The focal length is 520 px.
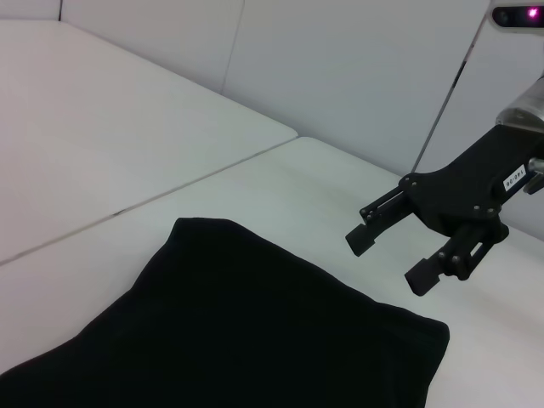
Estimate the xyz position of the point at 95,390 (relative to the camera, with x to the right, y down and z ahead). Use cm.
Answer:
(-10.8, 11.6, 33.0)

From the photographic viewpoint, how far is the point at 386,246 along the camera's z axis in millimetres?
629

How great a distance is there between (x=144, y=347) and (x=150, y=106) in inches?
20.11

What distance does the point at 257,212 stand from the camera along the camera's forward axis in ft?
2.00

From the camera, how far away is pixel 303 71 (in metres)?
0.90

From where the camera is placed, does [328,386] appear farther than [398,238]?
No

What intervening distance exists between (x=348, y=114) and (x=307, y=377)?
58.8 cm

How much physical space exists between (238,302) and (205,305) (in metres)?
0.03

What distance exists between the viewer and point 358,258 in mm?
582

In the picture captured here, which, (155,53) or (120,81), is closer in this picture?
(120,81)

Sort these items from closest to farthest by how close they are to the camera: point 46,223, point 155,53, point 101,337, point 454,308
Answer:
point 101,337 < point 46,223 < point 454,308 < point 155,53

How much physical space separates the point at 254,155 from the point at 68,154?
0.27m

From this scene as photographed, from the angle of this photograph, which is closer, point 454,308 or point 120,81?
point 454,308

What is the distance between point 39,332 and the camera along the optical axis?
0.36 m

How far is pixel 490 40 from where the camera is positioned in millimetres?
766

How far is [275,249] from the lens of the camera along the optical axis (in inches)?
19.97

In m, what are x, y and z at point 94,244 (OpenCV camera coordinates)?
(-0.152, 0.033, 0.462)

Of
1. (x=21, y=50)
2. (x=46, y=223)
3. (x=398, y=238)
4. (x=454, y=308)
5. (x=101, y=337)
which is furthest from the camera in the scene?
(x=21, y=50)

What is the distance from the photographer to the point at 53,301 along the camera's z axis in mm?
387

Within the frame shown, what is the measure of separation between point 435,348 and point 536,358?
0.15m

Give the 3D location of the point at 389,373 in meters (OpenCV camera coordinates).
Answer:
(0.098, 0.133, 0.415)

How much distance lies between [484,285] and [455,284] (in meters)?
0.05

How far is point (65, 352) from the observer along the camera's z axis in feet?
1.14
